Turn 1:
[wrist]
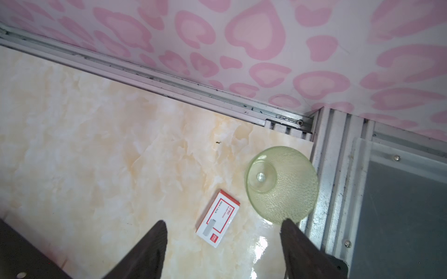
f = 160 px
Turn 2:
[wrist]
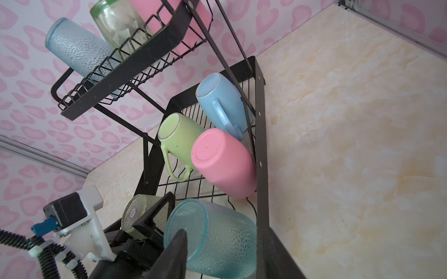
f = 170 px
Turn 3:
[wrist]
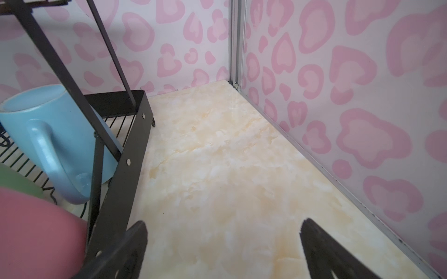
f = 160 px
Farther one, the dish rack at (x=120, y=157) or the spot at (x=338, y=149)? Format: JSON {"estimate": "spot at (x=338, y=149)"}
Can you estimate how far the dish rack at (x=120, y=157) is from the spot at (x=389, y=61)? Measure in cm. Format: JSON {"estimate_cm": 33.9}
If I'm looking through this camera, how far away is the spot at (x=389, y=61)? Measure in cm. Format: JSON {"estimate_cm": 19.0}
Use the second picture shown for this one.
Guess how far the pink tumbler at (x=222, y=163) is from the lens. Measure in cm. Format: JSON {"estimate_cm": 21.5}
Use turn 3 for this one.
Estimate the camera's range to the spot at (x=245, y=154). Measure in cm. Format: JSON {"estimate_cm": 27.5}
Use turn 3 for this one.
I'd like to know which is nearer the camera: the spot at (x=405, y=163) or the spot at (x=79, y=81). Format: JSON {"estimate": "spot at (x=405, y=163)"}
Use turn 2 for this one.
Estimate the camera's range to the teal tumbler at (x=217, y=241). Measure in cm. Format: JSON {"estimate_cm": 16.5}
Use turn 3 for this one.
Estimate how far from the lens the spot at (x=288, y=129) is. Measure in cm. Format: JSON {"estimate_cm": 37.9}
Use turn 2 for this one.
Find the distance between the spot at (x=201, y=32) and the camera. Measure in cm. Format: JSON {"estimate_cm": 21.8}
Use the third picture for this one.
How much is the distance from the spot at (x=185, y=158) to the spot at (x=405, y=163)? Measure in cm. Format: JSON {"estimate_cm": 30.8}
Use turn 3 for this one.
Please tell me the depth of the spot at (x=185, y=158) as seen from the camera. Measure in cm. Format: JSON {"estimate_cm": 27.1}
